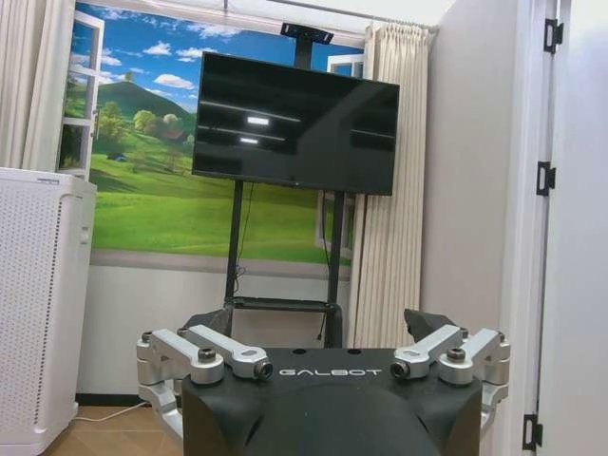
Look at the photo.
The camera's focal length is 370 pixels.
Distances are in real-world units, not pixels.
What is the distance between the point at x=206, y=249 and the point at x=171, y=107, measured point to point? 29.6 inches.
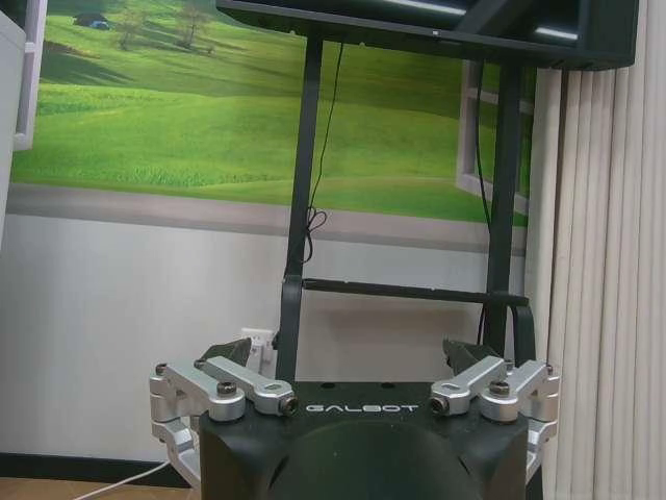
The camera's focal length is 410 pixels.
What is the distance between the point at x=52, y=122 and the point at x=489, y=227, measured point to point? 47.8 inches.
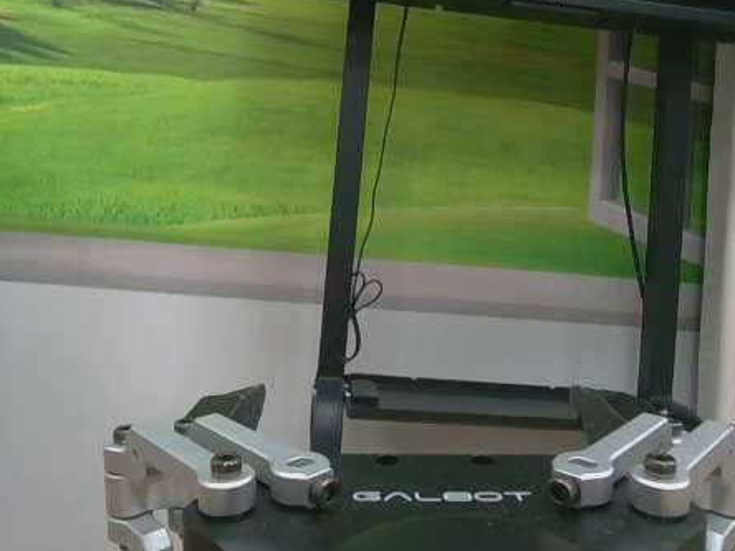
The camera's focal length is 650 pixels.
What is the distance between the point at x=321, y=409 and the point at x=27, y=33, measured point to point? 32.4 inches.
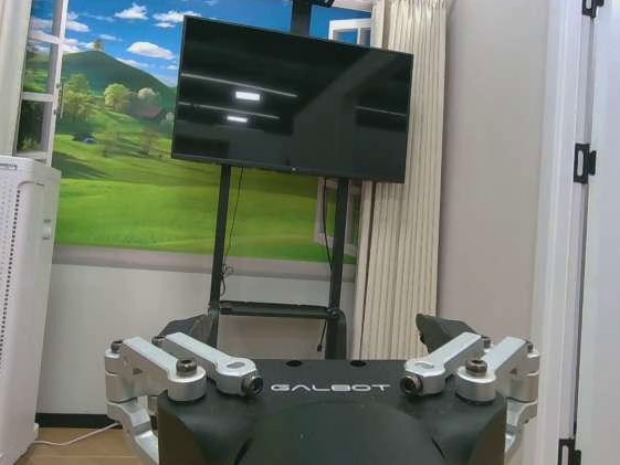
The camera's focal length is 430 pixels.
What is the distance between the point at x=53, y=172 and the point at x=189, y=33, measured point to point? 28.5 inches.
